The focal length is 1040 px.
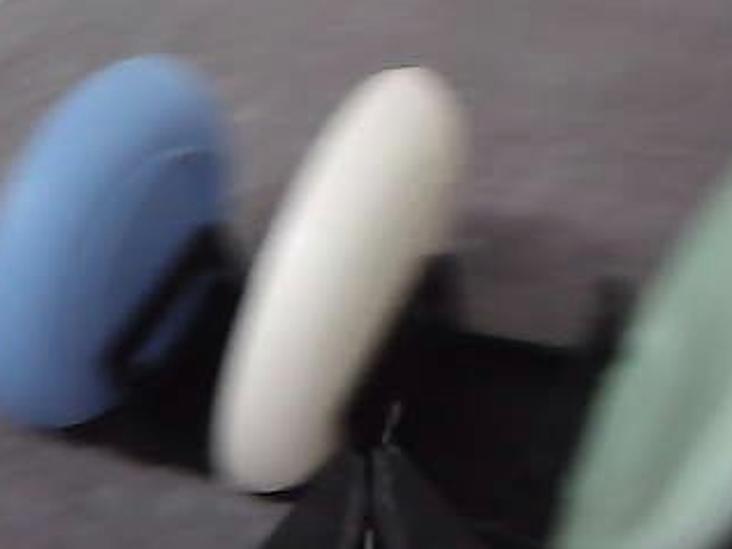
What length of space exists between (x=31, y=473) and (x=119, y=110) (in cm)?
21.9

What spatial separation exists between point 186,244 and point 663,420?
258 mm

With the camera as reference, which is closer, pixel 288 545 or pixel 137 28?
pixel 288 545

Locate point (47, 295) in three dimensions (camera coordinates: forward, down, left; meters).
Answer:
(0.461, 0.009, 0.140)

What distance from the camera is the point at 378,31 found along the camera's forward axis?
834 millimetres

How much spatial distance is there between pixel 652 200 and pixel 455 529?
0.53 m

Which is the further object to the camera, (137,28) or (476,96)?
(137,28)

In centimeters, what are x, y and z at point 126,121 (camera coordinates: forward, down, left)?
(47.0, -6.9, 10.8)

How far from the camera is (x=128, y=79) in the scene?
481 millimetres

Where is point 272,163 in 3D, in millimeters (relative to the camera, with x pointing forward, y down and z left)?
(733, -78, 66)

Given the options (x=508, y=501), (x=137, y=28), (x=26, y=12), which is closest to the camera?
(x=508, y=501)

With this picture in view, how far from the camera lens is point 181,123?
1.657ft

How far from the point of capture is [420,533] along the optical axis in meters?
0.10

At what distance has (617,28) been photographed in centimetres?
74.5

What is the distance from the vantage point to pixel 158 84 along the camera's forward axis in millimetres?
493

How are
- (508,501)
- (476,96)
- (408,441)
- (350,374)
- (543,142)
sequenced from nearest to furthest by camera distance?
(350,374), (508,501), (408,441), (543,142), (476,96)

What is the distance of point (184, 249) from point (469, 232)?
0.17m

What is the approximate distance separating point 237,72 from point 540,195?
32.1 cm

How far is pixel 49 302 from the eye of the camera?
1.520 ft

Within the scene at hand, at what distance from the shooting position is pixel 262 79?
0.82m

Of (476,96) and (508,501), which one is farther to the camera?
(476,96)

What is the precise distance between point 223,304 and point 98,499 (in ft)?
0.41

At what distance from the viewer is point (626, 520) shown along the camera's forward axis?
420mm
